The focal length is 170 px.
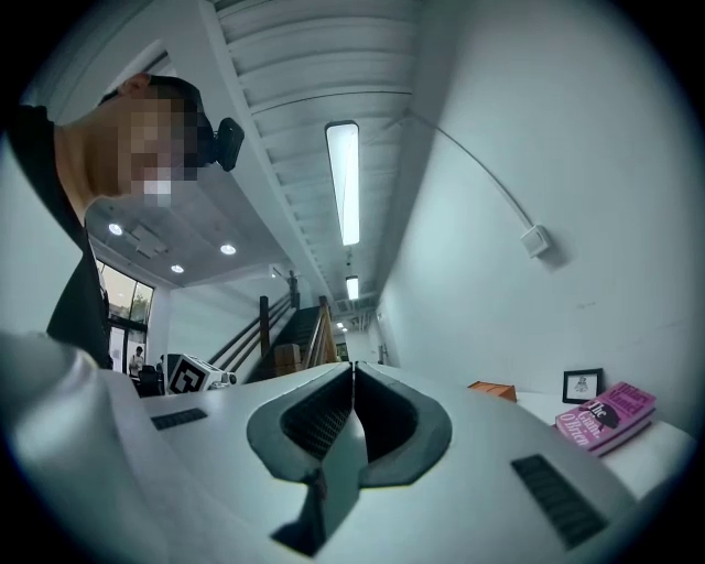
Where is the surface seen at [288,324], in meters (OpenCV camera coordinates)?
(-1.829, 1.179, 4.436)

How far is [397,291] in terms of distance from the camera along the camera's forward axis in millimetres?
2388

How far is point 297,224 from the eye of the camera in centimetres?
180.2

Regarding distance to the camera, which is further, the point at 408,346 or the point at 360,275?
the point at 360,275

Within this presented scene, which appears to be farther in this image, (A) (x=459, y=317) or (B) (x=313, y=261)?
(B) (x=313, y=261)

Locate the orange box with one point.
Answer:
(495, 390)

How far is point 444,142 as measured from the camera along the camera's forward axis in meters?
0.722

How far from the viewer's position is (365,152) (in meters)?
1.207

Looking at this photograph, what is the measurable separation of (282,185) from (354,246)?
133.1 cm

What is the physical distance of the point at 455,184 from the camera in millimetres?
773

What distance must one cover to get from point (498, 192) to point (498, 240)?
0.214m

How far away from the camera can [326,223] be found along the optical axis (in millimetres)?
1921

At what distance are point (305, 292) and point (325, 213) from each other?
4.063 m

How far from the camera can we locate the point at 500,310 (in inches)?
25.53

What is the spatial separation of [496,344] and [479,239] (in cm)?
55.6

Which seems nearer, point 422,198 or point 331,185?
point 422,198

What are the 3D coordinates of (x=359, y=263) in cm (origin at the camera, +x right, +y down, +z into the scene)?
(11.6, -33.6, 297.1)

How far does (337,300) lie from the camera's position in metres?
4.301
